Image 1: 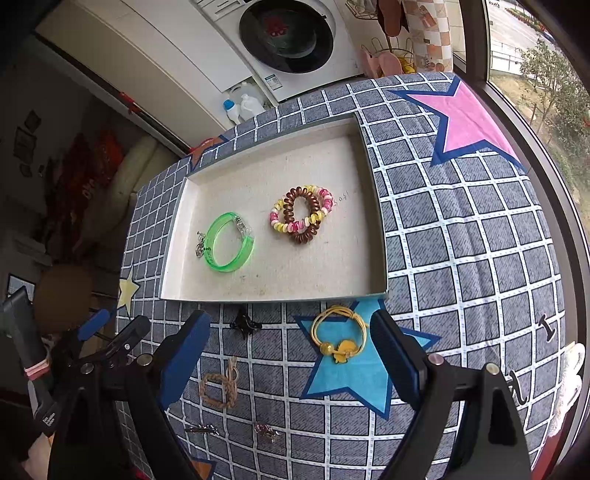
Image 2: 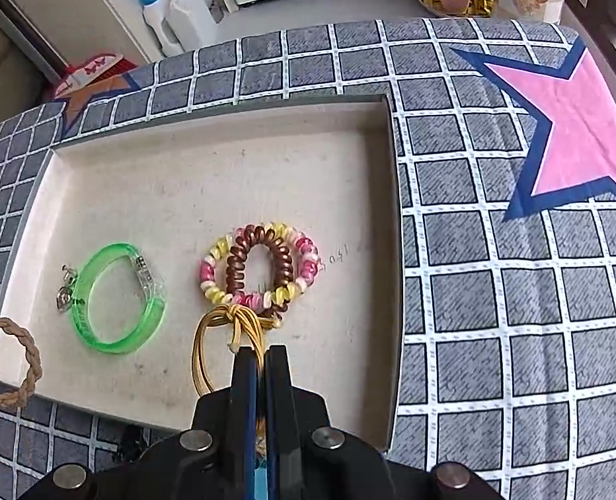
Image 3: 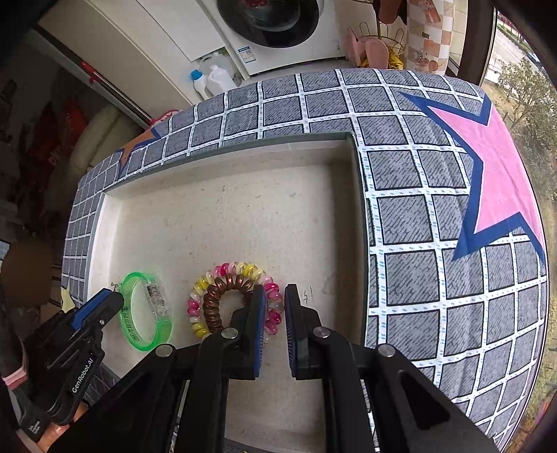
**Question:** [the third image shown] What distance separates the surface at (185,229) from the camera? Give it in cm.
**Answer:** Somewhere near 18.0 cm.

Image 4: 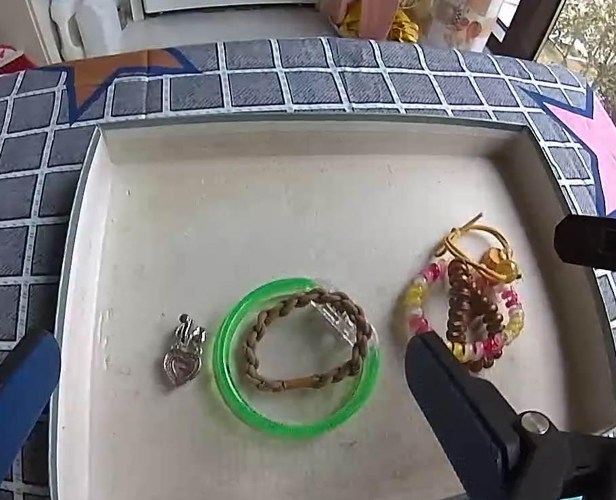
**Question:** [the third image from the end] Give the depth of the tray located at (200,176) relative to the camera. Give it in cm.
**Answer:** Roughly 29.0 cm.

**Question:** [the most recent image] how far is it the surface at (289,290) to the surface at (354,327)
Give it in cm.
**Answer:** The distance is about 3.7 cm.

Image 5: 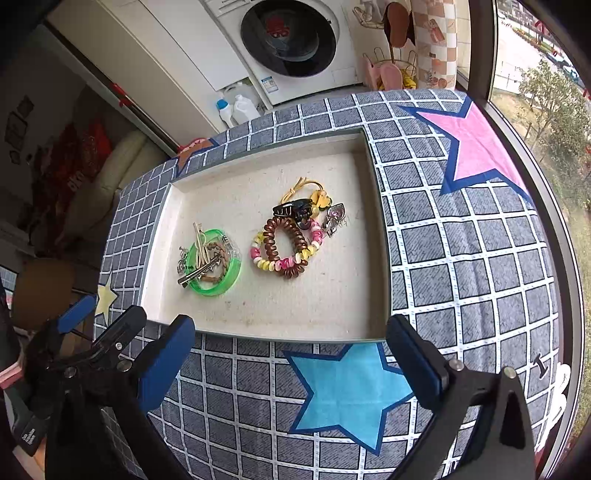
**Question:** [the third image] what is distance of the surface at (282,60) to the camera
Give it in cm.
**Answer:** Roughly 89.4 cm from the viewpoint.

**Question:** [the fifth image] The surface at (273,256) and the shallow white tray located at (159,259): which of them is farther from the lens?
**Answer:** The shallow white tray located at (159,259), I'd say.

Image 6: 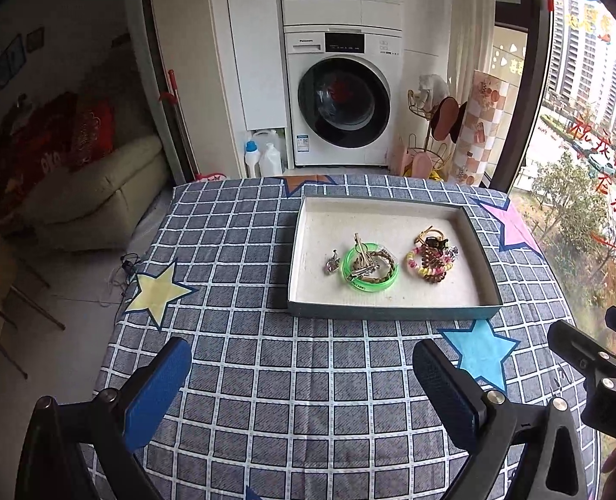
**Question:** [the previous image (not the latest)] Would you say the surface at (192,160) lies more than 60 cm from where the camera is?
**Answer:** no

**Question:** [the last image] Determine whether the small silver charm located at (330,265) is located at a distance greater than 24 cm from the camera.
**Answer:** yes

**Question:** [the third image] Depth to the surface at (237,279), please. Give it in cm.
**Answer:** The camera is 13.6 cm from the surface at (237,279).

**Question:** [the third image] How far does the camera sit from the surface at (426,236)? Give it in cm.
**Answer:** 11.7 cm, roughly.

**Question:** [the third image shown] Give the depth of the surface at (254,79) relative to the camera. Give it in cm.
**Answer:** About 104.2 cm.

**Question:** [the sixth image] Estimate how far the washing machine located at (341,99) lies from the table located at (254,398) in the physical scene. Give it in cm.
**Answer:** Just about 130.6 cm.

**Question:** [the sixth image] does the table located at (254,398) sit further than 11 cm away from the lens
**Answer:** yes

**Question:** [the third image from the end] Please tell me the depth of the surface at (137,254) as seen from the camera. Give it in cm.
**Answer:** The depth is 21.4 cm.

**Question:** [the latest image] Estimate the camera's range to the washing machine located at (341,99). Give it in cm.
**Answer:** Estimated at 115.9 cm.

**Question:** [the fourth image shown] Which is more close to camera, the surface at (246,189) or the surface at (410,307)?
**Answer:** The surface at (410,307) is closer to the camera.

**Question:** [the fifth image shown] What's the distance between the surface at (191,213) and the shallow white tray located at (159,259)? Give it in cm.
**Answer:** I get 8.2 cm.

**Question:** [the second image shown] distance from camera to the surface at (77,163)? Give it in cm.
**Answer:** Somewhere near 32.3 cm.

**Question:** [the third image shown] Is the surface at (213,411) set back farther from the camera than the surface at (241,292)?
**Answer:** no

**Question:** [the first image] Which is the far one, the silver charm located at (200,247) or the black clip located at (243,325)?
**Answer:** Looks like the silver charm.

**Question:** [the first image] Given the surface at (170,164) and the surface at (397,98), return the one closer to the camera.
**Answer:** Going with the surface at (397,98).

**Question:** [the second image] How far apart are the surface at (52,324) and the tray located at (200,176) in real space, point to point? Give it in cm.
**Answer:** Roughly 16.6 cm in a straight line.

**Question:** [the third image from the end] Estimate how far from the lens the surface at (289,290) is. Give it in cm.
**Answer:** 19.9 cm.

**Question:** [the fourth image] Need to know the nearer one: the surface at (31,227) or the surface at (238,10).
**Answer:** The surface at (31,227) is in front.

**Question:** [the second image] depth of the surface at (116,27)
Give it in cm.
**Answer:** Estimated at 97.2 cm.

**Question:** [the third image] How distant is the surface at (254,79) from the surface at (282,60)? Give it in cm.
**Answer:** Roughly 22.6 cm.

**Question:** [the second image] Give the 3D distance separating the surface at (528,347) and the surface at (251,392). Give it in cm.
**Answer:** 17.2 cm or so.

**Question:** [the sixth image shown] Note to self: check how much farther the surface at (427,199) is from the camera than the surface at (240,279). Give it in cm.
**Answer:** The gap is 11.4 cm.

